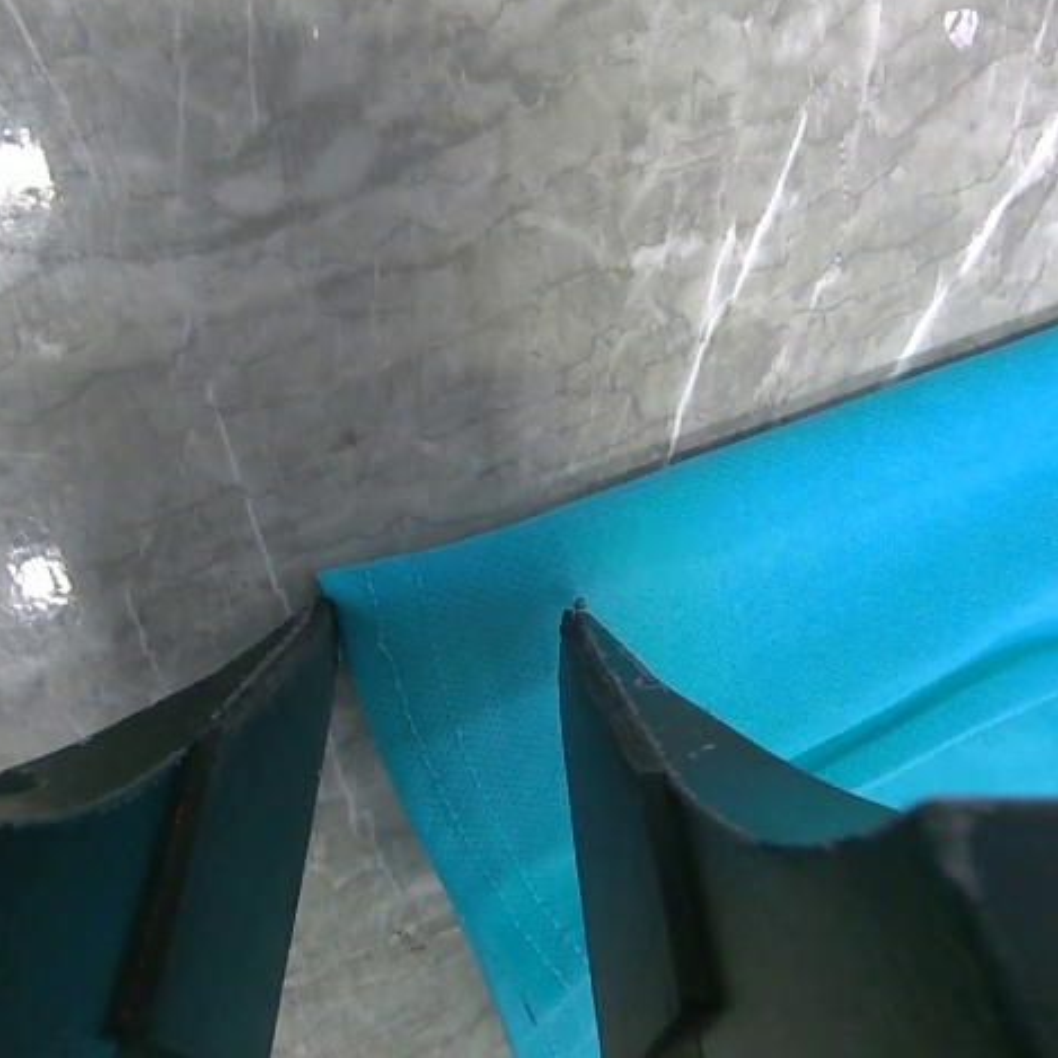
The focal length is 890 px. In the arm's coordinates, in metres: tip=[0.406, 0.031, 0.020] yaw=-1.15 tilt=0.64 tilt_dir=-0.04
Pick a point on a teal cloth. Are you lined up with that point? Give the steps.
Teal cloth: pixel (930, 585)
Spot straight below the gripper: (431, 607)
Offset right in the image ≈ 0.112 m
Offset up in the image ≈ -0.010 m, ignoring height (the point only appears above the landing spot because of the viewpoint)
Image right, in the arm's axes = (cos(yaw), sin(yaw)) = (cos(-1.15), sin(-1.15)) = (0.408, -0.913)
Image up, in the arm's axes = (-sin(yaw), cos(yaw)) = (0.913, 0.408)
Move = offset right × image right + offset up × image up = 0.112 × (0.408, -0.913) + (-0.010) × (0.913, 0.408) = (0.037, -0.106) m
New position = tip + move = (0.406, 0.031) + (0.037, -0.106) = (0.443, -0.075) m
Length of the move = √(0.037² + (-0.106)²) = 0.112 m
Lined up (within 0.02 m)? 0.112 ≥ 0.02, so no
